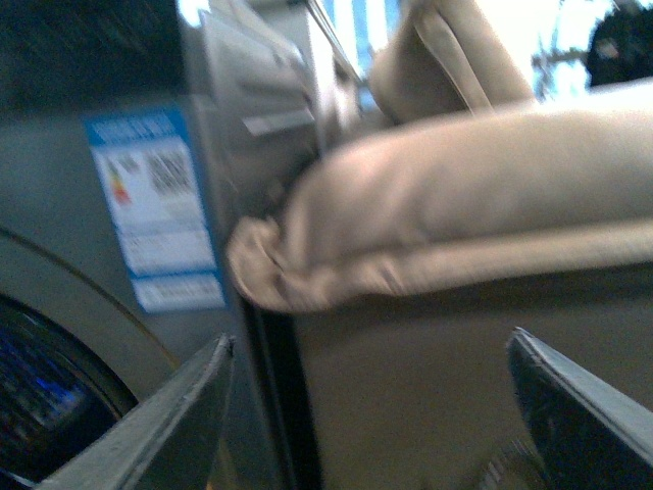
1. I need to know if pixel (255, 301) is closer than 600 mm to the camera.
yep
2. the depth at pixel (332, 207)?
270 mm
3. how about pixel (35, 322), is it farther than 700 mm from the camera
nope
4. Which sits closer to the camera, pixel (558, 440) or pixel (308, 59), in this frame?
pixel (558, 440)
5. How far does pixel (85, 146) sit from pixel (308, 59)?
513 mm
6. Checking: how far is pixel (85, 146) from my camera right now?
253 mm
7. Distance of pixel (27, 255) from the lens?
286 mm
